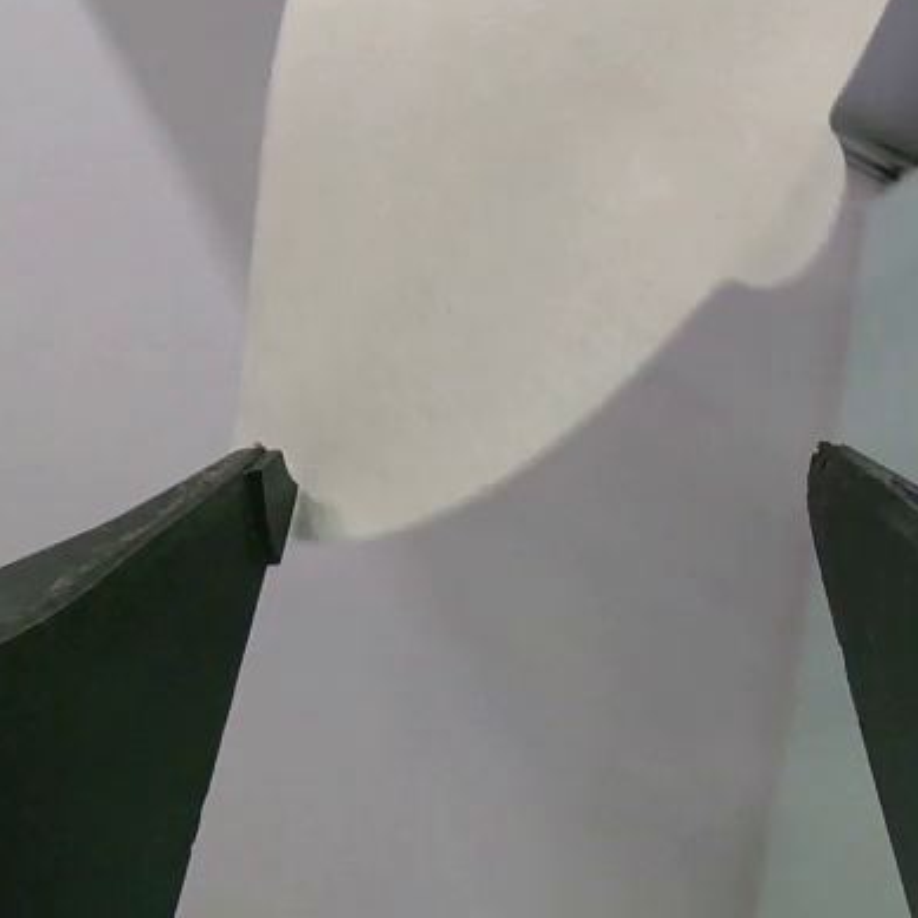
Operator: What is the depth gap between the gripper fingertips and the paper at x=553, y=97, along the approach direction only?
Robot: 0.028 metres
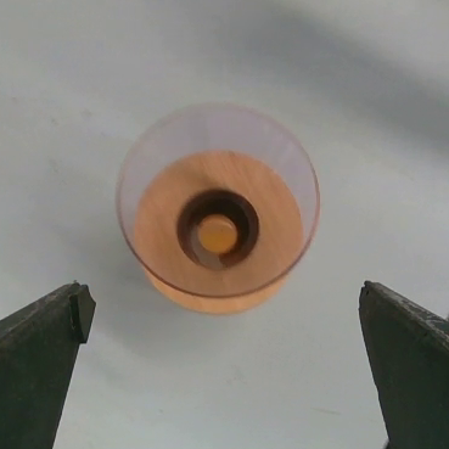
Operator: What is the depth gap between the gripper fingertips and the filter at x=218, y=196, along the approach direction only?
Robot: 0.164 metres
